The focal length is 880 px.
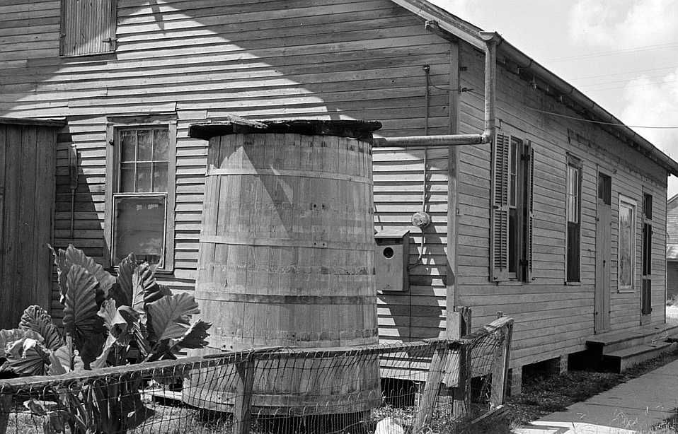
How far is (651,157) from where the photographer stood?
18.6 metres

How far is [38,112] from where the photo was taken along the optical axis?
37.7ft

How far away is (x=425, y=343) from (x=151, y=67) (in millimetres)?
6010

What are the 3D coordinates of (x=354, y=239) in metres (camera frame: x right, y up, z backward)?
(0.12, -0.18, -7.05)

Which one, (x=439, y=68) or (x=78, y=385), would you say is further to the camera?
(x=439, y=68)

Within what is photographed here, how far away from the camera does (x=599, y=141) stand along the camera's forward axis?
1498 cm

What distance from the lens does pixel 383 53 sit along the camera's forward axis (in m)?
9.77

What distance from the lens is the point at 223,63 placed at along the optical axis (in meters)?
10.6

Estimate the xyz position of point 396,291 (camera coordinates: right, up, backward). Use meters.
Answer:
(0.62, -0.81, -9.52)

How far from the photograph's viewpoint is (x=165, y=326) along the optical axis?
5.77 meters

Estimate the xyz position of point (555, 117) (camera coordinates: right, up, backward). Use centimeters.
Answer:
(318, 146, -1293)

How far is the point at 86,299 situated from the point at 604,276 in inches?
455

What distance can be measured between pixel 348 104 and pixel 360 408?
400cm

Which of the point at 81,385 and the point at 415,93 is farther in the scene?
the point at 415,93

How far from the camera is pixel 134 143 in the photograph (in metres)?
11.0

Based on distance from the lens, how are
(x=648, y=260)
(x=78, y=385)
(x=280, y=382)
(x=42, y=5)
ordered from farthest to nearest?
(x=648, y=260), (x=42, y=5), (x=280, y=382), (x=78, y=385)

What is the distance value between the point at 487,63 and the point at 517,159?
2636 millimetres

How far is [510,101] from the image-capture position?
437 inches

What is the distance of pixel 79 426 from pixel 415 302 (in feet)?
15.5

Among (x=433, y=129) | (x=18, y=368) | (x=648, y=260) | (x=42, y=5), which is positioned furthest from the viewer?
(x=648, y=260)

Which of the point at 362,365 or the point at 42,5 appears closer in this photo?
the point at 362,365

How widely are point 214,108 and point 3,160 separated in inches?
108

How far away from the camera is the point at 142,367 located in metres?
4.89
